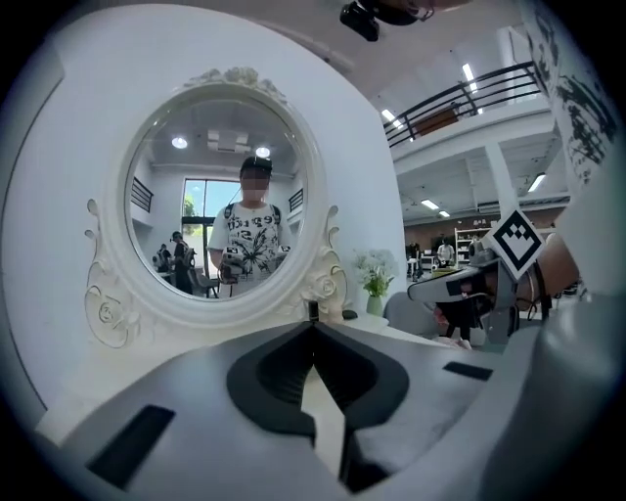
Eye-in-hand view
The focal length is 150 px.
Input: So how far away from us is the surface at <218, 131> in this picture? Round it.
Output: 30cm
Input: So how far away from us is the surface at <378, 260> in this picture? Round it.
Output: 39cm
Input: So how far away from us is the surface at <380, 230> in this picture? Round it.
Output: 62cm
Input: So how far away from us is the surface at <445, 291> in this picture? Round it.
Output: 15cm
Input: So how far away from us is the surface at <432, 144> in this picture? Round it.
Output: 160cm
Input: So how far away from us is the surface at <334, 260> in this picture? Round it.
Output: 41cm
